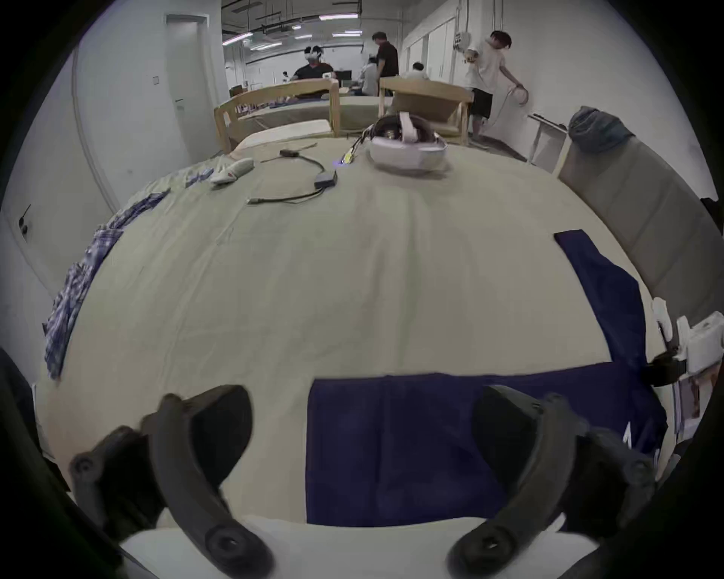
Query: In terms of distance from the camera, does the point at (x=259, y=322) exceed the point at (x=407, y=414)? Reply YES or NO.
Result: YES.
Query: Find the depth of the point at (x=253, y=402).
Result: 15.0cm.
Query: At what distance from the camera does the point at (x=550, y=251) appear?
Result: 26.9cm.
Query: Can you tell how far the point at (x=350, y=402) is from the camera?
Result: 14.7cm.
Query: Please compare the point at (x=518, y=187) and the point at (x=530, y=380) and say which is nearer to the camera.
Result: The point at (x=530, y=380).
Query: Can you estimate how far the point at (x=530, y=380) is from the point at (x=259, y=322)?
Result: 26.8cm.
